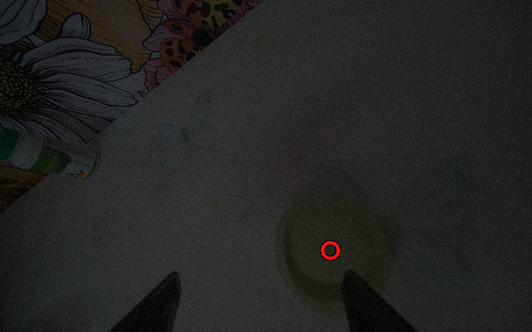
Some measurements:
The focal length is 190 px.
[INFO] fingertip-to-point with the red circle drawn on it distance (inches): 2.8
